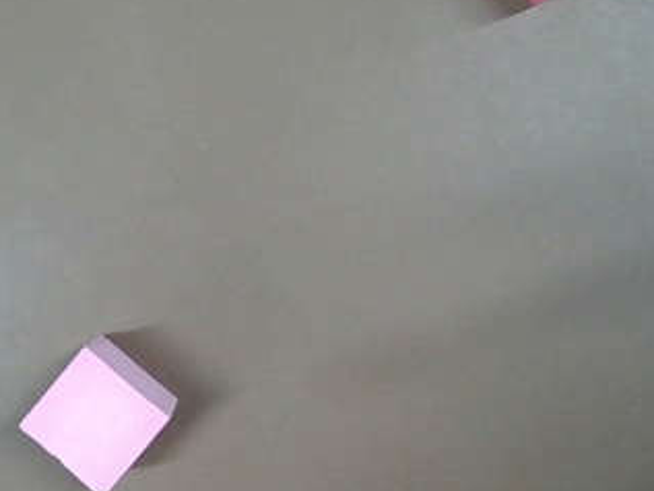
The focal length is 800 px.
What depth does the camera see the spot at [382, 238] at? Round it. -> 20 in
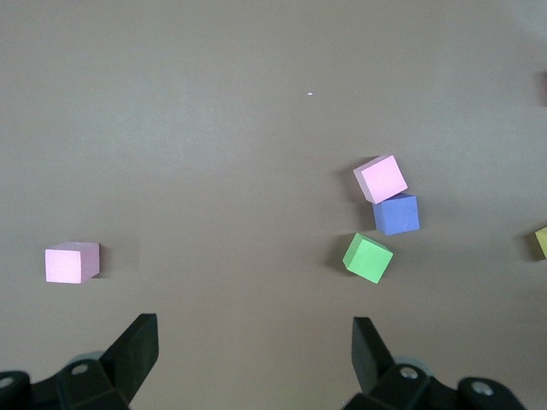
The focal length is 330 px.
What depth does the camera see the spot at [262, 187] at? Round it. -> 24 in
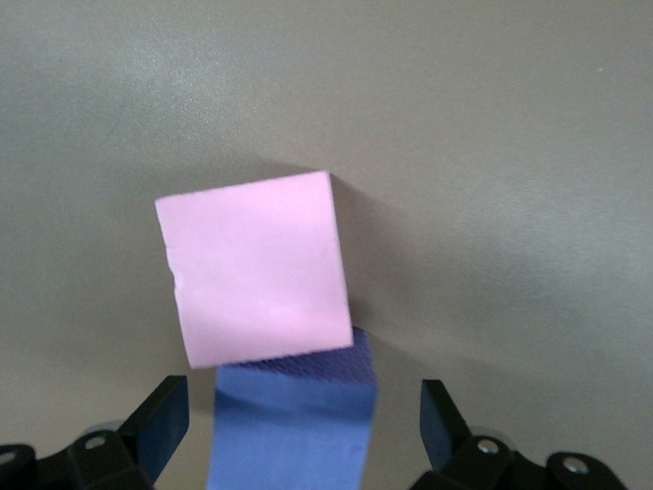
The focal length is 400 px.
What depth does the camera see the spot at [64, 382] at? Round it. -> 8 in
